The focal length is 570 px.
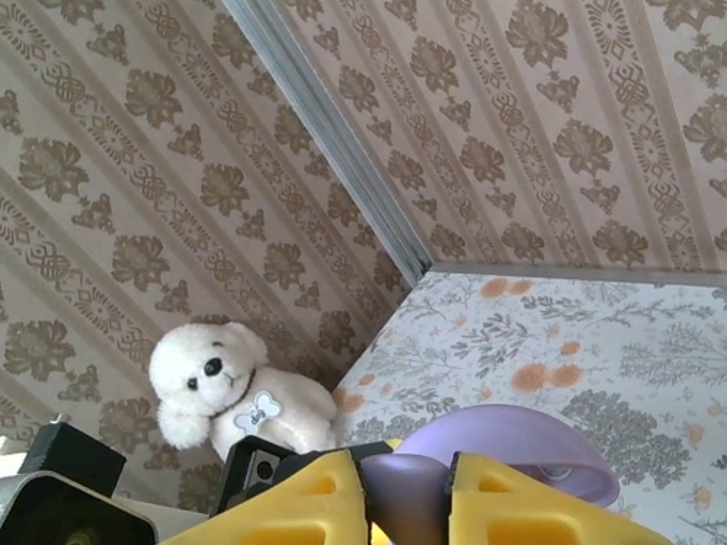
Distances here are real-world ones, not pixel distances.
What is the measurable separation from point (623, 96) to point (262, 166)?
46.5 cm

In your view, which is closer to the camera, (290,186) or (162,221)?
(162,221)

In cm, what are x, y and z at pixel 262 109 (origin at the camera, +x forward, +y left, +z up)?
(78.0, 13.6, 22.1)

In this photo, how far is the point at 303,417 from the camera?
68.0 centimetres

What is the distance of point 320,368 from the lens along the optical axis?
2.821 feet

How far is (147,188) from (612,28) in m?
0.535

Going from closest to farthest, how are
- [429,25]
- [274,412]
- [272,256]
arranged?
[429,25] → [274,412] → [272,256]

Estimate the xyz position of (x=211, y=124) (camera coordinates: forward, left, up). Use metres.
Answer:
(0.738, 0.193, 0.190)

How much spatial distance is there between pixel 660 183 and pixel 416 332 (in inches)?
14.39

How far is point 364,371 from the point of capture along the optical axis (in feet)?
2.572

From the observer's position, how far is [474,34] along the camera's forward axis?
0.588m

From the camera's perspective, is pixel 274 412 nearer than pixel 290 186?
Yes

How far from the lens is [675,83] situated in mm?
490

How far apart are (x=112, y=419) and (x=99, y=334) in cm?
10.1

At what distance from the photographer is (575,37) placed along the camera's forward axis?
1.702ft

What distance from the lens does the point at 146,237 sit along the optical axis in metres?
0.695

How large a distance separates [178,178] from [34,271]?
0.191 m

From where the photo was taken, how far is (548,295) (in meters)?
0.694

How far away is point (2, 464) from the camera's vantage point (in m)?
0.151

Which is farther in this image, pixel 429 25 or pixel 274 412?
pixel 274 412

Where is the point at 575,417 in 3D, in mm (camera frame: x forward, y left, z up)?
(540, -206, -141)

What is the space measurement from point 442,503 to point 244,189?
2.375 ft

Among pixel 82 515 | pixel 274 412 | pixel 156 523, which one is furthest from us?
pixel 274 412
